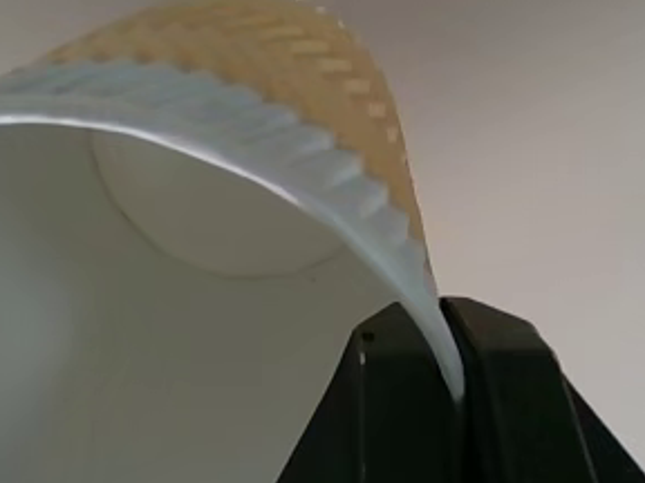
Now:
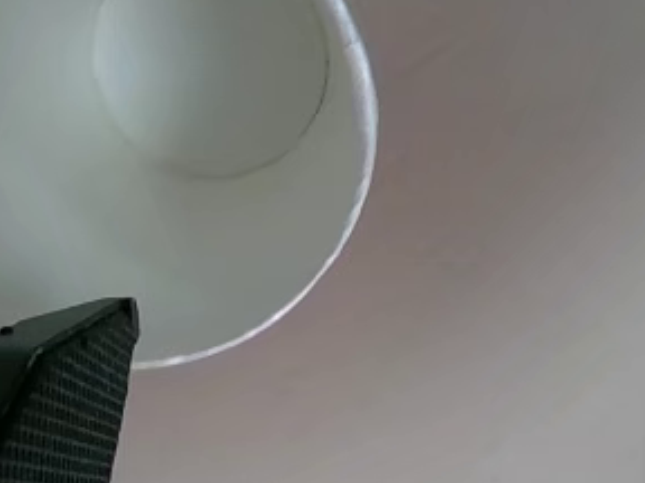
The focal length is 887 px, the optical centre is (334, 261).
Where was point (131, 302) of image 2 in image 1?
on the gripper
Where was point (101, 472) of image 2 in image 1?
on the gripper
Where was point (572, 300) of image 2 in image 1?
out of view
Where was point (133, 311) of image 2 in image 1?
on the gripper
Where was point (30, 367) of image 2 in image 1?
on the gripper
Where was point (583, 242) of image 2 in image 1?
out of view
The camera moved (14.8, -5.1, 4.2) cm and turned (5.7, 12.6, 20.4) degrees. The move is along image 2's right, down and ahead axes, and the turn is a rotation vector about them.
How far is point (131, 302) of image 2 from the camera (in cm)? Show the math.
In image 1: it moves with the camera, so can't triangulate
Depth by eye ≈ 10.5 cm
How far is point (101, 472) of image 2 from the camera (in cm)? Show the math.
In image 1: it moves with the camera, so can't triangulate
Depth by eye ≈ 9.4 cm
